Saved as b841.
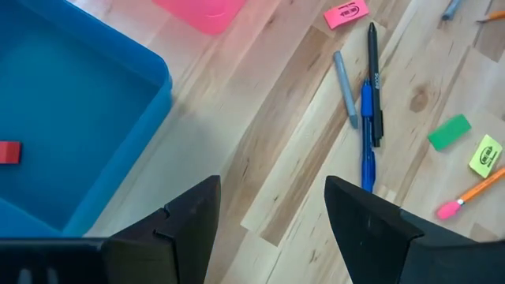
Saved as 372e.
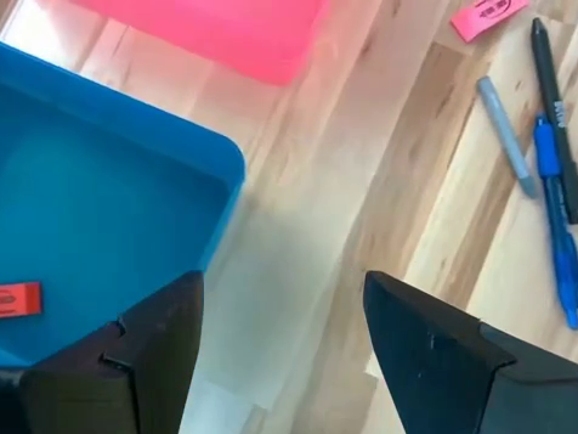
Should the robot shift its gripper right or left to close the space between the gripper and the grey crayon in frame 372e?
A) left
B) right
B)
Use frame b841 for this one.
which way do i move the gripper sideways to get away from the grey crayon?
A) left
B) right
A)
